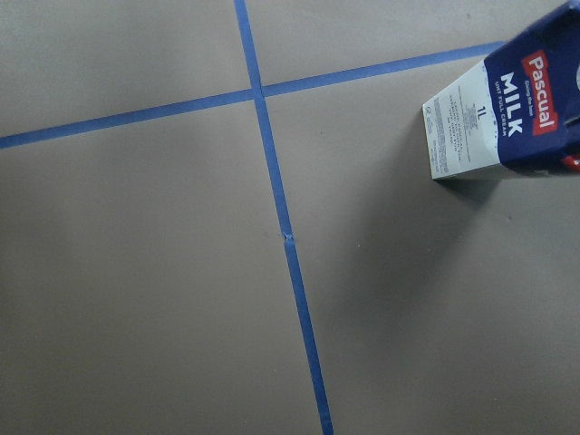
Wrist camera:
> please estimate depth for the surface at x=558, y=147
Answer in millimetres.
231
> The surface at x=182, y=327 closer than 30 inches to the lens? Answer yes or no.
Yes.
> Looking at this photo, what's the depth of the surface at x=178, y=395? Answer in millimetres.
381
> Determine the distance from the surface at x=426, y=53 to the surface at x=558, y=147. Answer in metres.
0.193
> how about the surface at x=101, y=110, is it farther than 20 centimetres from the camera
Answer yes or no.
Yes.
